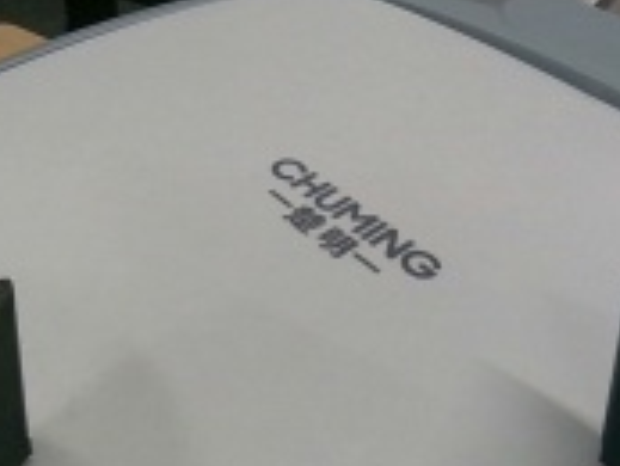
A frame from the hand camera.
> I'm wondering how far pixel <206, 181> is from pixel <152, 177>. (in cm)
1.0 centimeters
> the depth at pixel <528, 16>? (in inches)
7.9 inches
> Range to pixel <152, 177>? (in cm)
13.9 centimeters
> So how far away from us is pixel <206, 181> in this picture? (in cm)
14.0 centimeters
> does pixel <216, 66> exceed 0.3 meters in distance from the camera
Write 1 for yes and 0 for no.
0
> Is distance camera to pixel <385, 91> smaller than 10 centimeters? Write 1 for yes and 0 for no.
0
